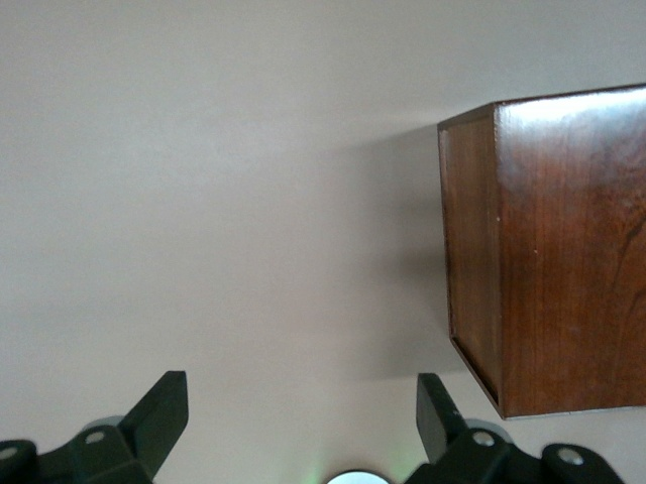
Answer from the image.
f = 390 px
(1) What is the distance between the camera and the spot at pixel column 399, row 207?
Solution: About 60.5 cm.
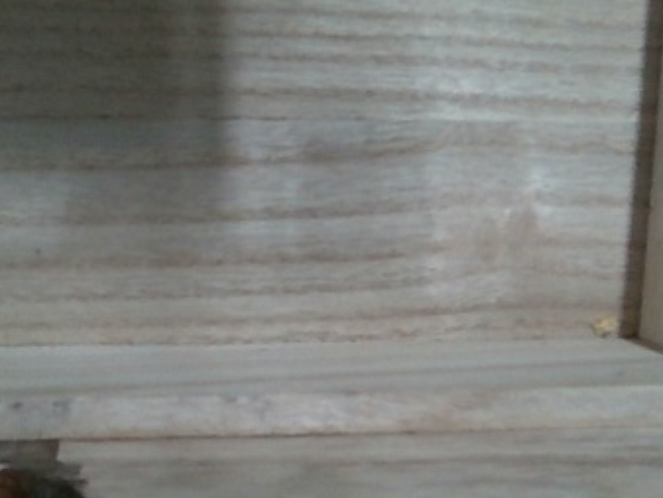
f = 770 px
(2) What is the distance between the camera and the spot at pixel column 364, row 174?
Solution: About 18.9 cm.
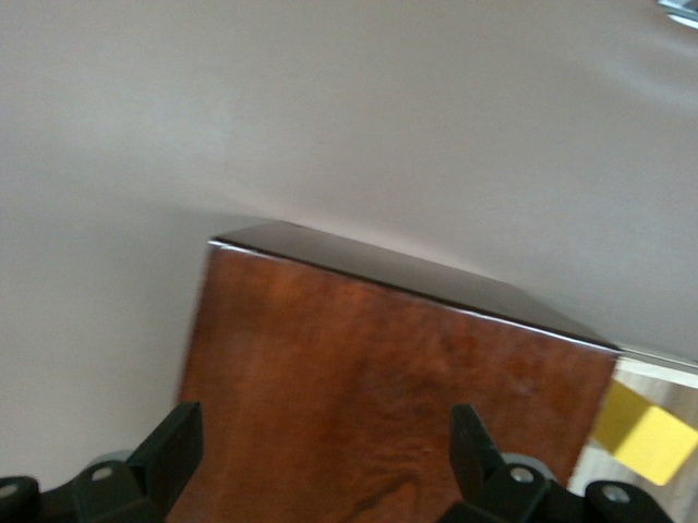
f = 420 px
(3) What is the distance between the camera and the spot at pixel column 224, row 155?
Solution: About 45.2 cm.
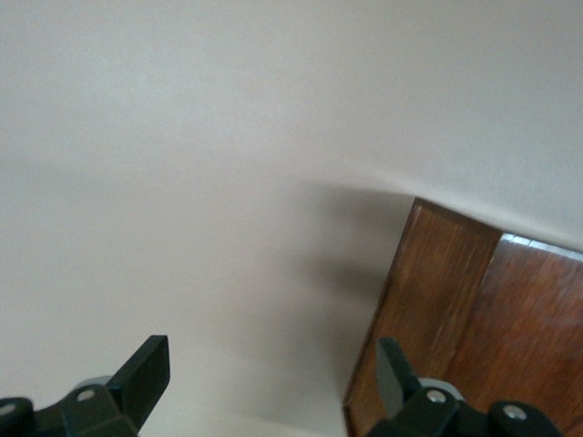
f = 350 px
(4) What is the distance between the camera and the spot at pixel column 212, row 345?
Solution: About 53.7 cm.
